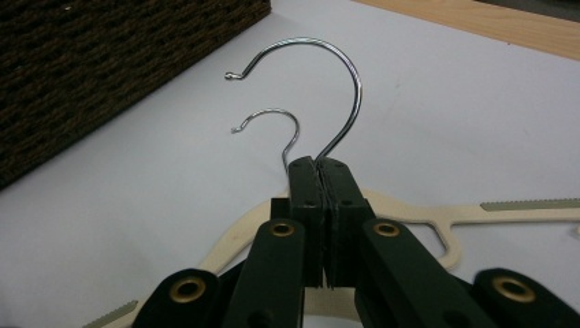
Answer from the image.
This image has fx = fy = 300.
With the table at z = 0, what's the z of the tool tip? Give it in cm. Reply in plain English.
The drop is 7.2 cm.
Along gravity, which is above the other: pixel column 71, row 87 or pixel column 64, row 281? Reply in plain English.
Pixel column 71, row 87 is higher.
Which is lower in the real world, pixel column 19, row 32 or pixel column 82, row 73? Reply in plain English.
Pixel column 82, row 73 is lower.
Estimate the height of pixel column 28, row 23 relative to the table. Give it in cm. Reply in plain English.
It's 8.9 cm up.
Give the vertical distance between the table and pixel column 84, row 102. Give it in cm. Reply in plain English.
Its height is 2.8 cm.
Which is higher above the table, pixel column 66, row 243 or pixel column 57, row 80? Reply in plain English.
Pixel column 57, row 80 is higher.
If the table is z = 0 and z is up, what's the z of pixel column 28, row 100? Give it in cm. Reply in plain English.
Its height is 5.0 cm.
